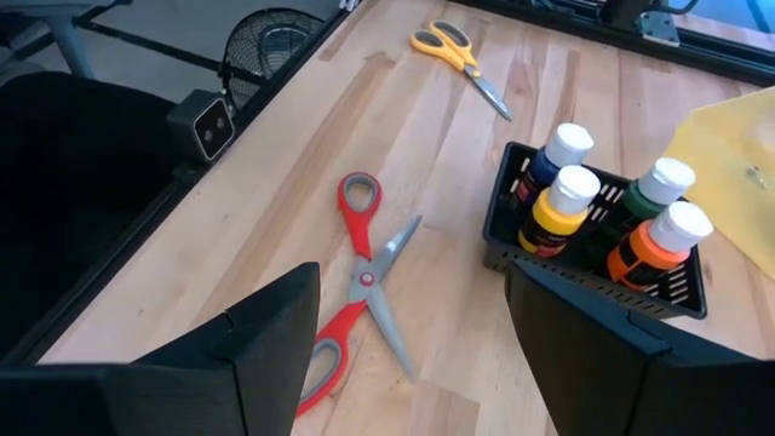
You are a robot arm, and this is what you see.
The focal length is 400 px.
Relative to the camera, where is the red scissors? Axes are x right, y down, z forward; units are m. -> -0.014, 0.059, 0.291
